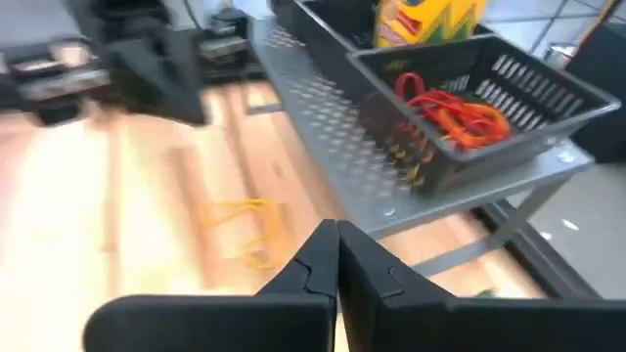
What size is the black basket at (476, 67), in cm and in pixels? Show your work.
Actual size ~ 16.9 cm
Edges: (364, 125), (609, 95)
Size in the image = sqrt((609 - 364)**2 + (125 - 95)**2) = 247 px
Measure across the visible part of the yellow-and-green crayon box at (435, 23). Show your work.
Actual size ~ 8.9 cm
Edges: (377, 23), (475, 23)
Size in the image = 475 - 377 = 98 px
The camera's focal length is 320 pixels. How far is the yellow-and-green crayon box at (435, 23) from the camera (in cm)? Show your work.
Depth = focal length * actual size / size in the image = 320 * 8.9 / 98 = 29.1 cm
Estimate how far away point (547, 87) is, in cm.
24.4
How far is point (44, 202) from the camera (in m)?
0.33
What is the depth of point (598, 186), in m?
1.72
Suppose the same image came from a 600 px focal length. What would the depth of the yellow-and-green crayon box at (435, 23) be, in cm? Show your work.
Depth = focal length * actual size / size in the image = 600 * 8.9 / 98 = 54.5 cm
